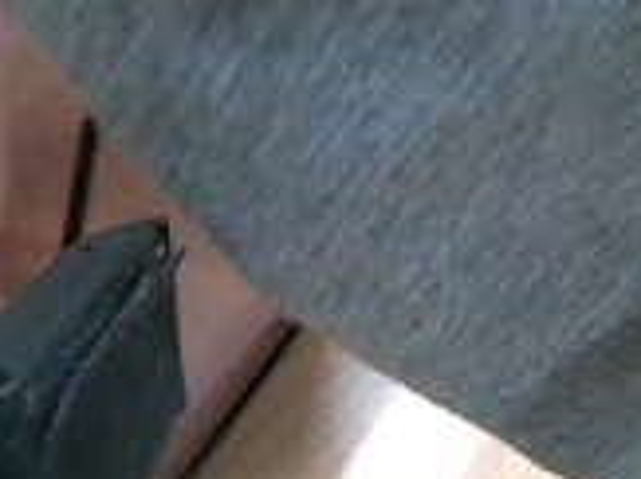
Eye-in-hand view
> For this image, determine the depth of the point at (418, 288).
about 0.102 metres
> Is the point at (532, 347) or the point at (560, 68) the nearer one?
the point at (560, 68)
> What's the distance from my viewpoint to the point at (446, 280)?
about 0.102 metres
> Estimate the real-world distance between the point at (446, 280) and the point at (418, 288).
about 0.003 metres
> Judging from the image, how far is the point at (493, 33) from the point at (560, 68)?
about 0.009 metres
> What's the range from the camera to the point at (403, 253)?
about 0.099 metres
